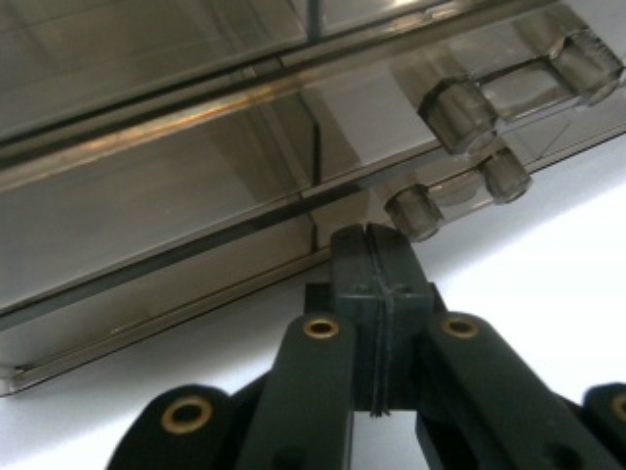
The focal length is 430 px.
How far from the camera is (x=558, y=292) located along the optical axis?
4.43 inches

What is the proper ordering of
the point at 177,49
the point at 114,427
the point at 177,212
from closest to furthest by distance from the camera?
the point at 177,49, the point at 177,212, the point at 114,427

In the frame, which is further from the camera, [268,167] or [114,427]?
[114,427]

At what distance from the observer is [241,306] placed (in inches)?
4.31

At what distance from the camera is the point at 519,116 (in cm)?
7.0

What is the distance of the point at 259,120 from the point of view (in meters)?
0.058

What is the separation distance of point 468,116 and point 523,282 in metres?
0.066

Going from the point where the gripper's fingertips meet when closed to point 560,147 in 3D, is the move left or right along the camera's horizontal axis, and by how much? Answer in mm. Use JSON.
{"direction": "right", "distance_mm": 63}

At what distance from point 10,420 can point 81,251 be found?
0.067 metres

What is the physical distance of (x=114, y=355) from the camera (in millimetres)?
105

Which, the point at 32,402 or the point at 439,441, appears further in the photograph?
the point at 32,402

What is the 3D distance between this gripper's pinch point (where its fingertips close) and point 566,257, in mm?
59

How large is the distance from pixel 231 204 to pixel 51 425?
2.86 inches

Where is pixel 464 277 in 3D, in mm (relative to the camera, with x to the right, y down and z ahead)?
(41, 11, 114)

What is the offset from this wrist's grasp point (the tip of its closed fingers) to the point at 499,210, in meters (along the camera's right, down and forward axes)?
(0.042, -0.015, 0.008)

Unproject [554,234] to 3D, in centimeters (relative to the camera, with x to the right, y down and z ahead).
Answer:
(6.9, 0.0, 11.9)

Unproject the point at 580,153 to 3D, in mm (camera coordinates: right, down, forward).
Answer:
(83, -25, 130)

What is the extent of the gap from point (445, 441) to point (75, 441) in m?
0.083

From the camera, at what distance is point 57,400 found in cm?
10.1

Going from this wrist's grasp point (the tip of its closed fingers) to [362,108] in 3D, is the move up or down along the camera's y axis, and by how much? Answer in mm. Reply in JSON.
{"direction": "up", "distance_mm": 27}

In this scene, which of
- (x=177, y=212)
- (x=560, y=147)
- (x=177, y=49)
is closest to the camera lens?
(x=177, y=49)

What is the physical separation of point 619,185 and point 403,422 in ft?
0.319

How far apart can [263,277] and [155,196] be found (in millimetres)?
44

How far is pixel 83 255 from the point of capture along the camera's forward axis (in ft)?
0.211

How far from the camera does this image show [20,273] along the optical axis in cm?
5.7

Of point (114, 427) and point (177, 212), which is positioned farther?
point (114, 427)

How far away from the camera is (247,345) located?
0.106m
